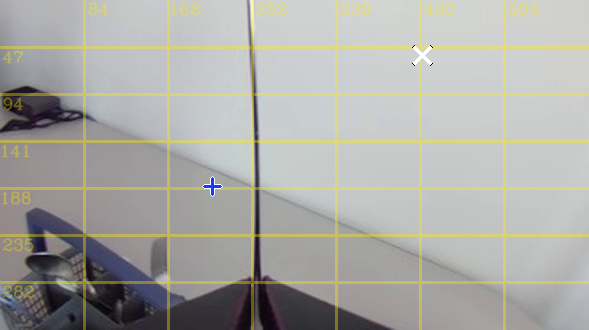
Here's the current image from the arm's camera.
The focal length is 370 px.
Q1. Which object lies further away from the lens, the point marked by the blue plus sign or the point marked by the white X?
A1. the point marked by the blue plus sign

